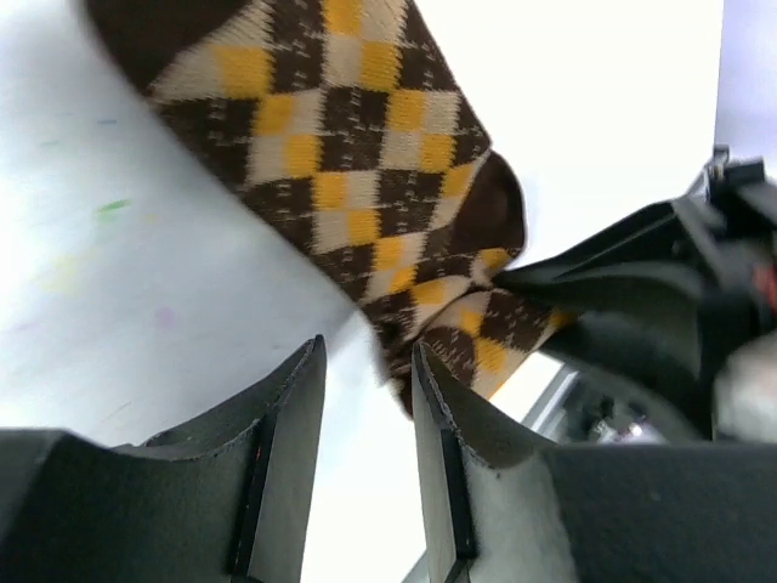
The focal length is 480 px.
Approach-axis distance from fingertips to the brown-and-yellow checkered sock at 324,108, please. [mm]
46
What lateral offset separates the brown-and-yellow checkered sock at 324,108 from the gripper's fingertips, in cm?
left 1.2
